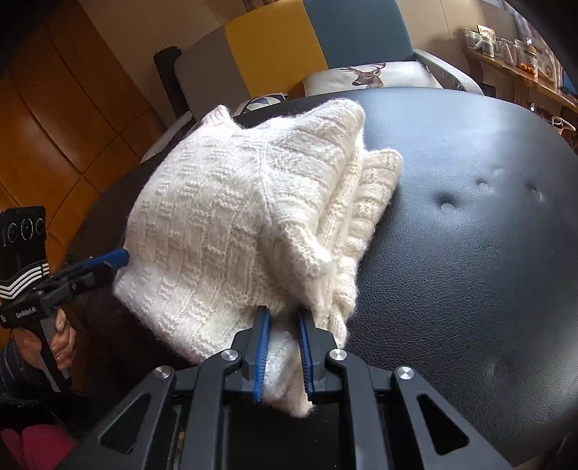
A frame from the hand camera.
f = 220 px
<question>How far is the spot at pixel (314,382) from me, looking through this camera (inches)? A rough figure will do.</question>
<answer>3 in</answer>
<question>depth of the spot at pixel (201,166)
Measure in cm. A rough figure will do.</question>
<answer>16 cm</answer>
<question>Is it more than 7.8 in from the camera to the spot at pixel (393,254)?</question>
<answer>No</answer>
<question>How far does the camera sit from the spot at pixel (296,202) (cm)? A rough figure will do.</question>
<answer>12 cm</answer>
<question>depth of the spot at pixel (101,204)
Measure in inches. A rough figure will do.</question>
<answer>27 in</answer>
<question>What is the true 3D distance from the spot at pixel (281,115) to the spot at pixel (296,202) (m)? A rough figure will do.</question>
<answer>0.34 m</answer>
